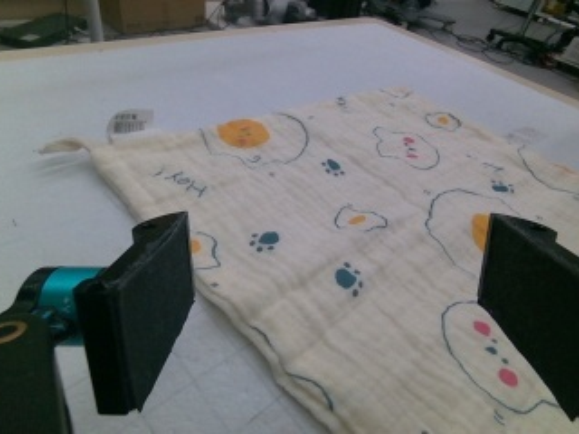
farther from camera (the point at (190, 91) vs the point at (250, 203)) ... point at (190, 91)
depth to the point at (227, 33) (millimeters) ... 444
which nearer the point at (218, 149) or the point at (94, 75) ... point at (218, 149)
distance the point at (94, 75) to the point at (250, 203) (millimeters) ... 193
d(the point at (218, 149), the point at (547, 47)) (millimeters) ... 3444
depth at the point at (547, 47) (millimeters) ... 2831
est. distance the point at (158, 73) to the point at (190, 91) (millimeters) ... 43
